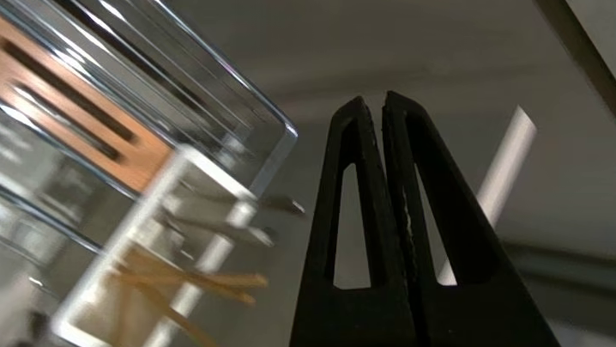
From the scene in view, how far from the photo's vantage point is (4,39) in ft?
1.258

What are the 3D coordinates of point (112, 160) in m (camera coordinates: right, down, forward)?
(-0.147, -0.011, 0.425)

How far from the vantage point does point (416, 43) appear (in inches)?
19.48

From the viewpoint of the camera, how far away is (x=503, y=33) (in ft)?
1.388

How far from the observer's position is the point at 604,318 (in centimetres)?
66.9

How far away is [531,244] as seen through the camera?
743 millimetres

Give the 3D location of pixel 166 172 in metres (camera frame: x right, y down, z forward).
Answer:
(-0.111, -0.002, 0.442)

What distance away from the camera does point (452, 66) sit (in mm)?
496

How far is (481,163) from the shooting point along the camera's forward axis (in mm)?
373

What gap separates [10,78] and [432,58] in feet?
1.113

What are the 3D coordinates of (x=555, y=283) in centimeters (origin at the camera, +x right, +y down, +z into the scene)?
(33.4, 14.9, 74.1)

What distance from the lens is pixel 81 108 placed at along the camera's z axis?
0.412 meters

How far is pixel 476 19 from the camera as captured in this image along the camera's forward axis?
16.74 inches
